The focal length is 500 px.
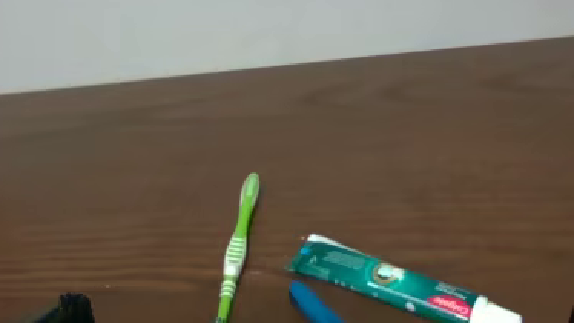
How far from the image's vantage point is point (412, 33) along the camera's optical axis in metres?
0.578

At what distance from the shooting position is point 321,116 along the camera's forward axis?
1.625ft

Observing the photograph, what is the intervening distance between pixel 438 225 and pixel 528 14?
13.77 inches

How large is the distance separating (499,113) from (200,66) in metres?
0.355

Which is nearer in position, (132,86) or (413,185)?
(413,185)

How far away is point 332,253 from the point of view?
32.2cm

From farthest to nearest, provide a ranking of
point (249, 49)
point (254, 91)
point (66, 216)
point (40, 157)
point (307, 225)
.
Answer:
point (249, 49) → point (254, 91) → point (40, 157) → point (66, 216) → point (307, 225)

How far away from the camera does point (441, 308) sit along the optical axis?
27.0 centimetres

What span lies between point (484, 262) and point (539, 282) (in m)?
0.034

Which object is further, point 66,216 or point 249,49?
point 249,49

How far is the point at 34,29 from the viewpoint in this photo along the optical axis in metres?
0.602

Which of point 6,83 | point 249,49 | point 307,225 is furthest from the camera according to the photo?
point 6,83

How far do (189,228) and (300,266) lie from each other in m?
0.103

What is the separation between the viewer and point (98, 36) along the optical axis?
60.2 centimetres

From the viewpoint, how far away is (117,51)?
61.3cm

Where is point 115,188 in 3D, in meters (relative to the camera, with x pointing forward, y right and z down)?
(0.445, -0.148, 0.023)

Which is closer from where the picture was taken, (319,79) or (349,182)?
(349,182)

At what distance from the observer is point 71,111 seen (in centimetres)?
59.0

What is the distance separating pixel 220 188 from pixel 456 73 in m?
0.292

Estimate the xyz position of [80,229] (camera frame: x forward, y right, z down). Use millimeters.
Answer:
(403, -161, 53)

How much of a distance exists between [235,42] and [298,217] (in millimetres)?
297

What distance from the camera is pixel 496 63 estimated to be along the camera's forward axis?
538mm

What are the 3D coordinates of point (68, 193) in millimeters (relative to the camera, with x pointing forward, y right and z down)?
(450, -190, 27)
